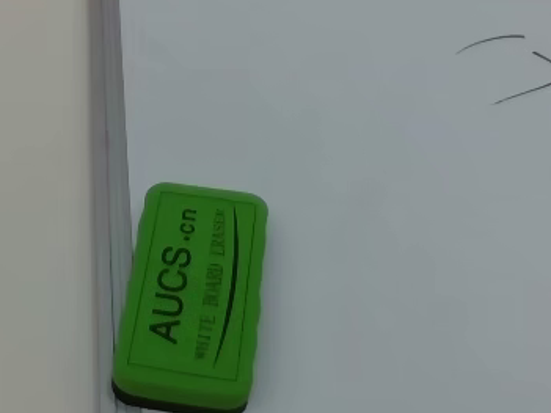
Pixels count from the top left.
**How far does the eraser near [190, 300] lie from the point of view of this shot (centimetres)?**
The camera is 40.9 cm from the eraser near [190, 300].

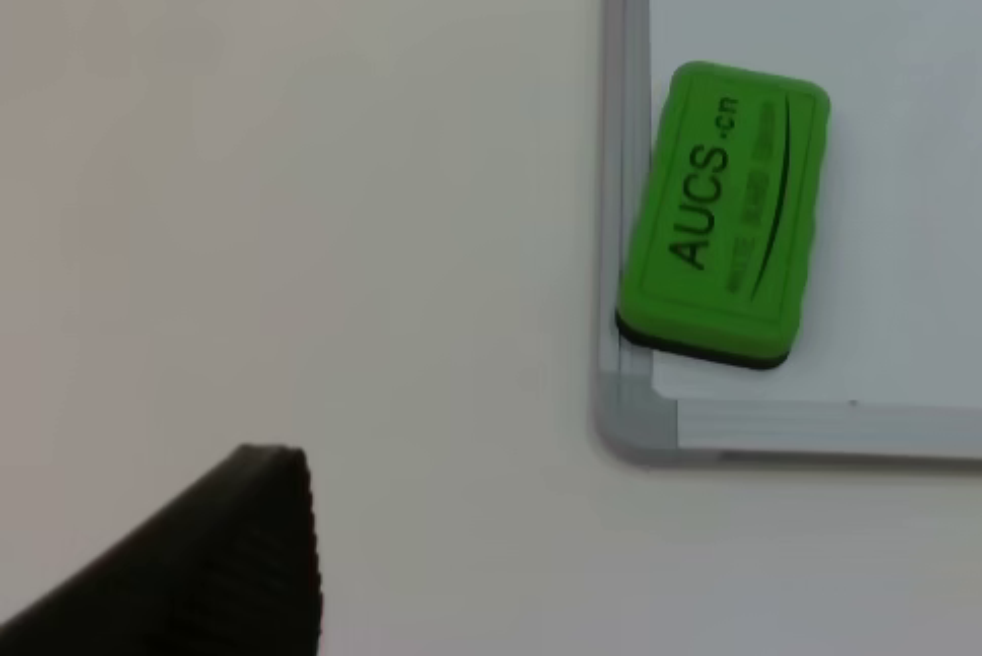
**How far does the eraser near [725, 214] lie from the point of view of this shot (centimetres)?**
The camera is 40.7 cm from the eraser near [725, 214].

